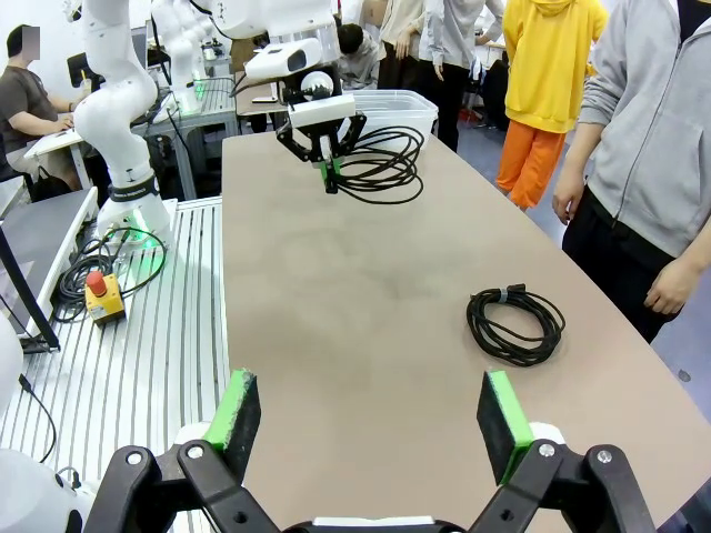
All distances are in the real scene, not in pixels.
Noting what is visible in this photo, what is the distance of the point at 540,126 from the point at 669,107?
3.690 feet

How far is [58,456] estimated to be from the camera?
47.9 cm

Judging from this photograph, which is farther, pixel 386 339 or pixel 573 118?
pixel 573 118

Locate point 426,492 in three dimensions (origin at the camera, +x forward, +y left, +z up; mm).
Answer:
(365, -69, -220)

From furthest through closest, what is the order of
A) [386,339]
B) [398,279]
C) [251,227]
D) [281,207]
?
[281,207], [251,227], [398,279], [386,339]

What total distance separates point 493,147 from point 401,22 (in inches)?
71.41

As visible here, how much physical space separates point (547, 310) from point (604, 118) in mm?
637

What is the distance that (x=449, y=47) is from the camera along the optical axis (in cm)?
184.4

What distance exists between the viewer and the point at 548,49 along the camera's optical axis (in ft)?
4.740

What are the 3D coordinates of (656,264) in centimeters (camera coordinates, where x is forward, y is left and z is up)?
(72.6, -66.3, 2.3)

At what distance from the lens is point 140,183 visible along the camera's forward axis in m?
0.854

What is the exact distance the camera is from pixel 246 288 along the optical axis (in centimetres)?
59.4

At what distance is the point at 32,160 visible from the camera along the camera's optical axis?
157.3cm

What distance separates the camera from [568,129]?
1.624 metres

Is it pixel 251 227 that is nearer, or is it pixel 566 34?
pixel 251 227

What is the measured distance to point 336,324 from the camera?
1.773ft

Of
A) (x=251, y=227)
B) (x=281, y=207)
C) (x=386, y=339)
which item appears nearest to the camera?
(x=386, y=339)

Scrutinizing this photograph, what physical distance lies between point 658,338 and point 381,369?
1.938 metres

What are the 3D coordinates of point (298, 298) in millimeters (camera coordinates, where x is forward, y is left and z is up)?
(579, 86, -33)

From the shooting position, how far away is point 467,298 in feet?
1.925

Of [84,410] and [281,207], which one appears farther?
[281,207]

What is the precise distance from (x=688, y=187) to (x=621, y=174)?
16.8 centimetres

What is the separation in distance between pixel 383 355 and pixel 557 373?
233 millimetres
